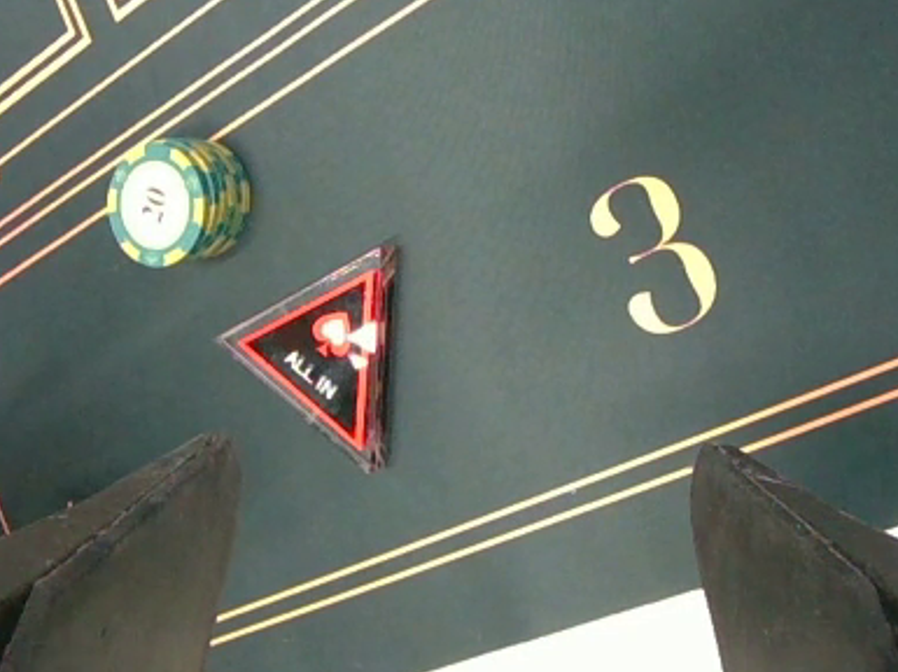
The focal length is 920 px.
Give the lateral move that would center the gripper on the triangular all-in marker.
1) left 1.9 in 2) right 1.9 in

1

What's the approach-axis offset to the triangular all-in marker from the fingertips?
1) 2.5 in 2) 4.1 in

2

